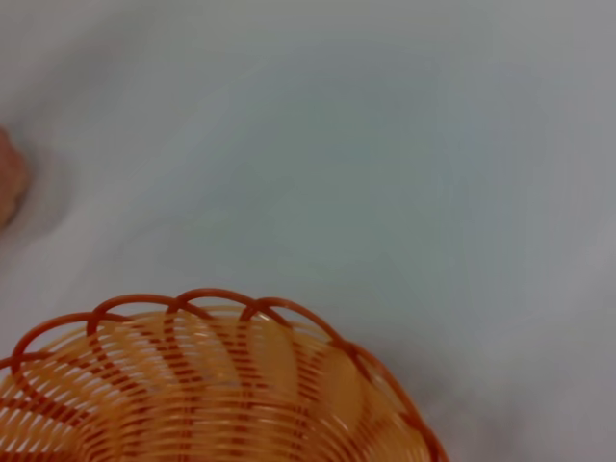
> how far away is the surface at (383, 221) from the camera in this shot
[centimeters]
I'd say 28.2 cm.
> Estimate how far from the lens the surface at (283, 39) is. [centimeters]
Estimated at 34.5 cm.
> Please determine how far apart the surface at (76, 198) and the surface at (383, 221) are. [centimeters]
My estimate is 17.0 cm.
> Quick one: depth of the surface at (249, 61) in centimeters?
Around 34.3 cm.
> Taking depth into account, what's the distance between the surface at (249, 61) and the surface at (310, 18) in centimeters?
roughly 4.5 cm
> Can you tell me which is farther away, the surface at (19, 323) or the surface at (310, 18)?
The more distant is the surface at (310, 18).
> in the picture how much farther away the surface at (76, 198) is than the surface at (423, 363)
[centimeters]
by 7.3 cm
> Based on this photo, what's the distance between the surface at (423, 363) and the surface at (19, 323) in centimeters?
The distance is about 19.9 cm.
